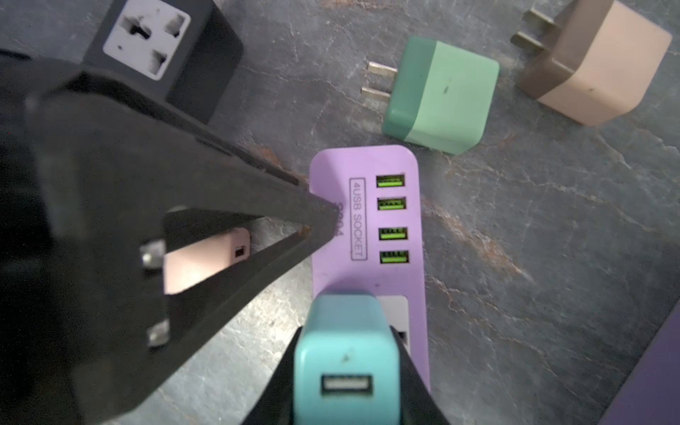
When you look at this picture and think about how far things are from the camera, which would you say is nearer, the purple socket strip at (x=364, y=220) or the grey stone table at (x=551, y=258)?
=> the purple socket strip
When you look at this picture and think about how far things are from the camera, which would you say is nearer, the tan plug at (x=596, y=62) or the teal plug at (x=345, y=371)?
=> the teal plug
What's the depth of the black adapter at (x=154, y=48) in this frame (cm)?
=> 11.5 cm
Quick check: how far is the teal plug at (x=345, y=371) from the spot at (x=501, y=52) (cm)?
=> 17.1 cm
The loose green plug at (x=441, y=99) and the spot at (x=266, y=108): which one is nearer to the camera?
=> the loose green plug at (x=441, y=99)
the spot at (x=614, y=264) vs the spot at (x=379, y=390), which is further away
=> the spot at (x=614, y=264)
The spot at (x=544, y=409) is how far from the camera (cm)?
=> 12.6 cm
